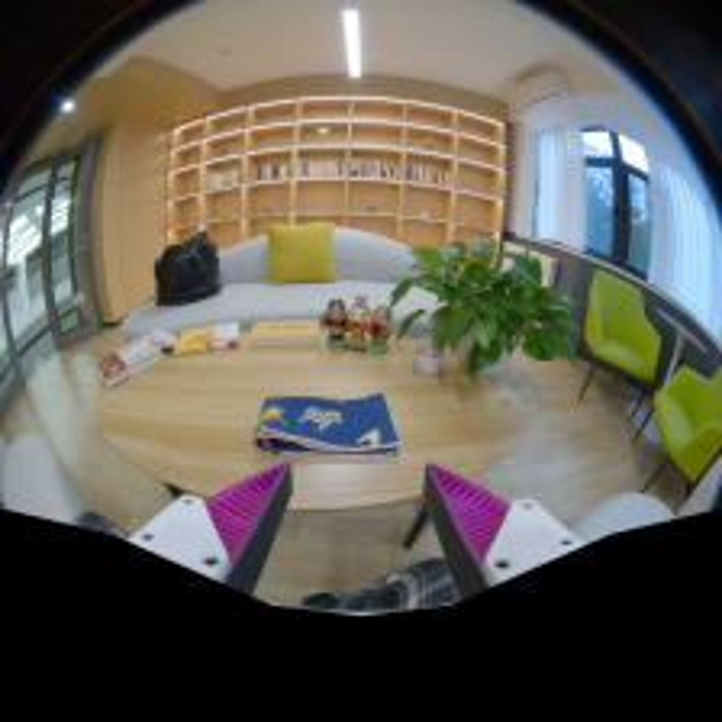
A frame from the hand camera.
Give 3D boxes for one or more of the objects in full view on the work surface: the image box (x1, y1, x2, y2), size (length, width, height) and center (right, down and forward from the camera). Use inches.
magazine: [255, 393, 400, 461]; [9.5, 5.1, 1.5]; [-2.4, 4.4, 19.6] in

